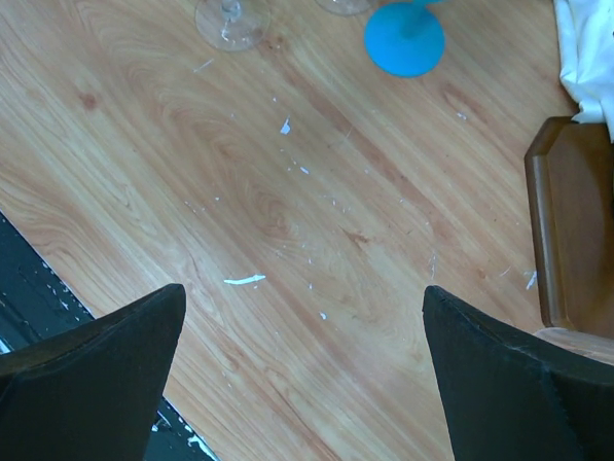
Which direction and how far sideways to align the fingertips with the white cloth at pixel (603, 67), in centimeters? Maybe 26.1 cm right.
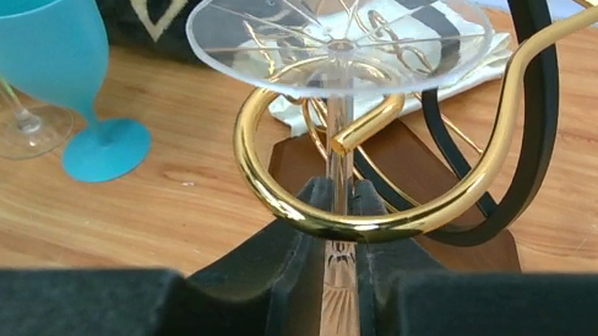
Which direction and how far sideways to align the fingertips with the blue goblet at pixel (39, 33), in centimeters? Maybe 19.4 cm left.
